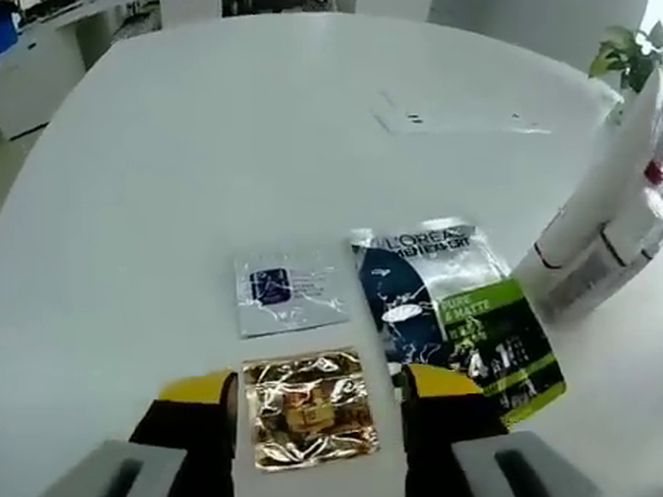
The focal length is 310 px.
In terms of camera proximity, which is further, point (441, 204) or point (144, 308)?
point (441, 204)

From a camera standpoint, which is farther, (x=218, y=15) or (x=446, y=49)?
(x=218, y=15)

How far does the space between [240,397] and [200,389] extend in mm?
68

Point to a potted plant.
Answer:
(626, 55)

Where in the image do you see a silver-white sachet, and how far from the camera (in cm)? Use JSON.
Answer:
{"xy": [289, 292], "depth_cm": 18.9}

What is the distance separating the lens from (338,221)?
0.23 m

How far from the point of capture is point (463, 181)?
27.0 cm

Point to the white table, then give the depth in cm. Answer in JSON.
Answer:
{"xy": [153, 166], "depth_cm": 24.4}

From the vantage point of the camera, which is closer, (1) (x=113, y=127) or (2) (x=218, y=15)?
(1) (x=113, y=127)

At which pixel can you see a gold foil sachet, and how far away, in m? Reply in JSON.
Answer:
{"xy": [304, 407], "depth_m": 0.149}

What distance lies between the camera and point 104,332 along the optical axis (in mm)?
155

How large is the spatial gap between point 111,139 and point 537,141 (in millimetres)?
538

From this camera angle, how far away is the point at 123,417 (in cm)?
12.8

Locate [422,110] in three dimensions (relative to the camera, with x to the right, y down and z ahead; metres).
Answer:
(0.113, -0.166, 0.342)

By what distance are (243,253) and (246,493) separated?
149 mm

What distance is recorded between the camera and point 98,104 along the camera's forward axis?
1.034ft

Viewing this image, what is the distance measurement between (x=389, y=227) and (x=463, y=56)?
55.0 cm

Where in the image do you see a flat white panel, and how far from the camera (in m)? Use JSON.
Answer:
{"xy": [463, 119], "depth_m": 0.345}

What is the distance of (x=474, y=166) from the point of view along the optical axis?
0.938 ft

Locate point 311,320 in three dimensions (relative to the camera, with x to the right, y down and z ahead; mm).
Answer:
(-11, 42, 180)

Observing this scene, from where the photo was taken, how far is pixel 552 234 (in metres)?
0.17

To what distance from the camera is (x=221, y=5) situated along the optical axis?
140.5 cm

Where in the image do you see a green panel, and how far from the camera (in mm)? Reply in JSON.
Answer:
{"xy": [456, 317], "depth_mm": 182}
